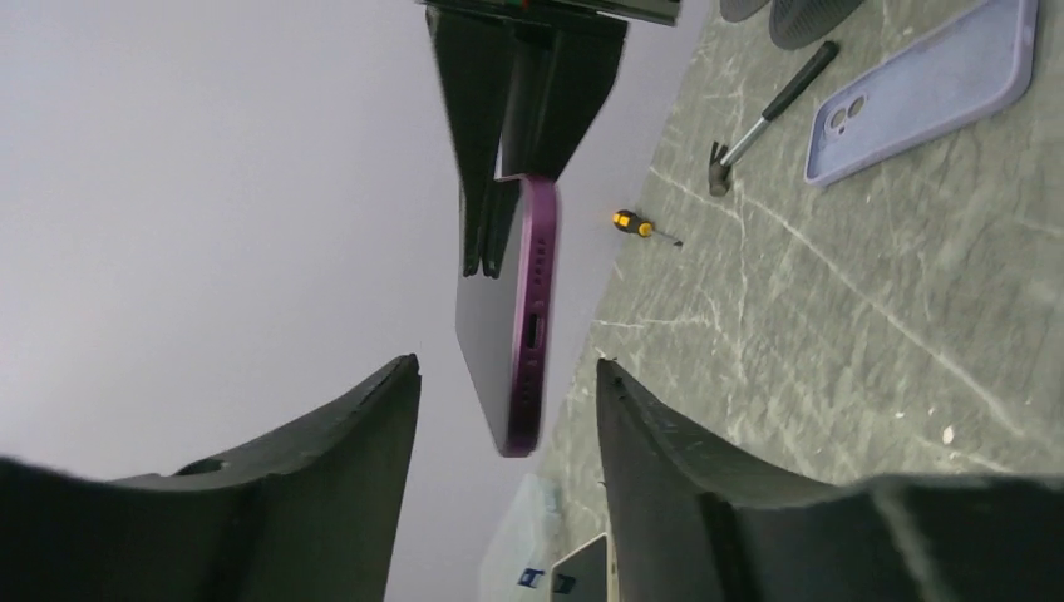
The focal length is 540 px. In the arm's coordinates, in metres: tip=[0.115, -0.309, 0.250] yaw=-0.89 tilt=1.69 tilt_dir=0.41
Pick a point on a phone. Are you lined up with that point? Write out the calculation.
Phone: pixel (507, 401)
Where the gripper would land, going straight down: (508, 367)
Offset right in the image ≈ 0.006 m
Offset up in the image ≈ -0.021 m
Image right, in the arm's axes = (cos(yaw), sin(yaw)) = (cos(-0.89), sin(-0.89)) = (0.629, -0.777)
Image up, in the arm's axes = (-sin(yaw), cos(yaw)) = (0.777, 0.629)
Move = offset right × image right + offset up × image up = 0.006 × (0.629, -0.777) + (-0.021) × (0.777, 0.629) = (-0.013, -0.018) m
New position = tip + move = (0.115, -0.309) + (-0.013, -0.018) = (0.102, -0.327) m
Length of the move = √((-0.013)² + (-0.018)²) = 0.022 m
Lined up (within 0.02 m)? 0.022 ≥ 0.02, so no
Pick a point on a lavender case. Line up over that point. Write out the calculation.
Lavender case: pixel (955, 78)
Where the gripper would land, going straight down: (508, 367)
Offset right in the image ≈ 0.139 m
Offset up in the image ≈ 0.235 m
Image right, in the arm's axes = (cos(yaw), sin(yaw)) = (cos(-0.89), sin(-0.89)) = (0.629, -0.777)
Image up, in the arm's axes = (-sin(yaw), cos(yaw)) = (0.777, 0.629)
Move = offset right × image right + offset up × image up = 0.139 × (0.629, -0.777) + 0.235 × (0.777, 0.629) = (0.270, 0.040) m
New position = tip + move = (0.115, -0.309) + (0.270, 0.040) = (0.385, -0.269) m
Length of the move = √(0.270² + 0.040²) = 0.273 m
Lined up before moving (within 0.02 m)? 0.273 ≥ 0.02, so no
